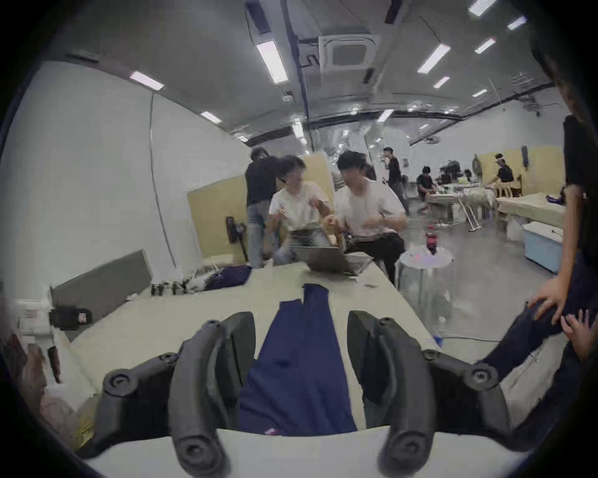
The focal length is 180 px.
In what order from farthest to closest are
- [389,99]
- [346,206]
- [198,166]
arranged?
[389,99], [198,166], [346,206]

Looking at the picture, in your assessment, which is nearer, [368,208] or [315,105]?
[368,208]

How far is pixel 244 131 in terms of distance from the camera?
621.2cm

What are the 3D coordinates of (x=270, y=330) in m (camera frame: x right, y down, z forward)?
(-0.099, 0.314, 0.557)

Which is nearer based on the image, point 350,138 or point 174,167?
point 174,167

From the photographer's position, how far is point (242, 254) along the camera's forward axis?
7.433 ft

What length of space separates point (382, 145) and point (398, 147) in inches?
31.00

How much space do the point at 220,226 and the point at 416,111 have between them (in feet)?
28.398

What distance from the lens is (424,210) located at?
3953 millimetres

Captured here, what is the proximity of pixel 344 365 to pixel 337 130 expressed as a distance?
25.903 feet

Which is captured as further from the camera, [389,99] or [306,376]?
[389,99]

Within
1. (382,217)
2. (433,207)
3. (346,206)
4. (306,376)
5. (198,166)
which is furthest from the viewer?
(433,207)

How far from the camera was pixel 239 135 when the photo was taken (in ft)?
20.529

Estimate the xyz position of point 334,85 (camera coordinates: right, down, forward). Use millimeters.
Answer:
(1358, -5948, 5086)

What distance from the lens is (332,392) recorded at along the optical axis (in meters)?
0.287

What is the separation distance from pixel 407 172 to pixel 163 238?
8300 mm

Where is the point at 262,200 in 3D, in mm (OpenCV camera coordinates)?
(-354, -381, 1682)

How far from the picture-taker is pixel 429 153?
6.010 m

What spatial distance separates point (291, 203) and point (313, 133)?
21.178ft

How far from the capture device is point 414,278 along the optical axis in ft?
2.638

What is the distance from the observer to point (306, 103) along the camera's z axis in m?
4.169

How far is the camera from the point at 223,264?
160.3cm

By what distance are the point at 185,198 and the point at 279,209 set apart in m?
1.694
